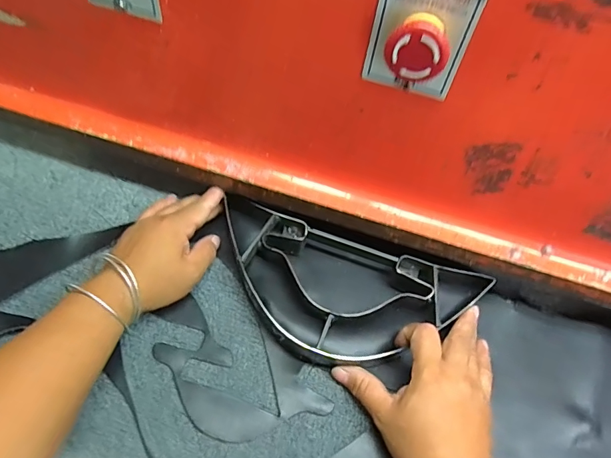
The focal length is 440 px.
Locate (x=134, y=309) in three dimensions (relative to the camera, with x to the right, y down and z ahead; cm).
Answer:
(-13.9, 6.6, 35.7)

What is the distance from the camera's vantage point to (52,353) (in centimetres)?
29.6

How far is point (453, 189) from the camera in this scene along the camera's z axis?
0.373 meters

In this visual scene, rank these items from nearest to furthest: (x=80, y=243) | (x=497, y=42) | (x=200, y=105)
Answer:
1. (x=497, y=42)
2. (x=200, y=105)
3. (x=80, y=243)

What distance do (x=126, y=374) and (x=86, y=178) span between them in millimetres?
225

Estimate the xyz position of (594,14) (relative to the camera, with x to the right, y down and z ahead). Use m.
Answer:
(0.158, -0.117, 0.239)

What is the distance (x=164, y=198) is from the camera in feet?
1.508

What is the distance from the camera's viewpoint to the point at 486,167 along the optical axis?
34.5 cm

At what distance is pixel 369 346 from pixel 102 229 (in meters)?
0.289

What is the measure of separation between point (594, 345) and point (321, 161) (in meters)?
0.323

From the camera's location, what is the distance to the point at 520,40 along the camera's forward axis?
0.262 meters

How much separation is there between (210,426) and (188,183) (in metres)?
0.227

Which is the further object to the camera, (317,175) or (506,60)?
(317,175)

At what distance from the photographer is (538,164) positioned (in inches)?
12.96

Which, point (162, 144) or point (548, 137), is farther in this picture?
point (162, 144)

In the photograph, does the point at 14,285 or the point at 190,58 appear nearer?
the point at 190,58

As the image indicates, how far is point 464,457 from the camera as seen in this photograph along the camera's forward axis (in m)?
0.311

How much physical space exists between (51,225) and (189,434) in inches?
9.81

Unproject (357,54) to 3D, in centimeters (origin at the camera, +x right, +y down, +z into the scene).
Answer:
(3.6, -11.9, 30.1)

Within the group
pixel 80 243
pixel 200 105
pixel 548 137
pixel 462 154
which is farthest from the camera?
pixel 80 243

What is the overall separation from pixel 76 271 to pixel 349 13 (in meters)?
0.333

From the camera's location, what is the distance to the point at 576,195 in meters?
0.342

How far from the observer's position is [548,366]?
40.7 cm
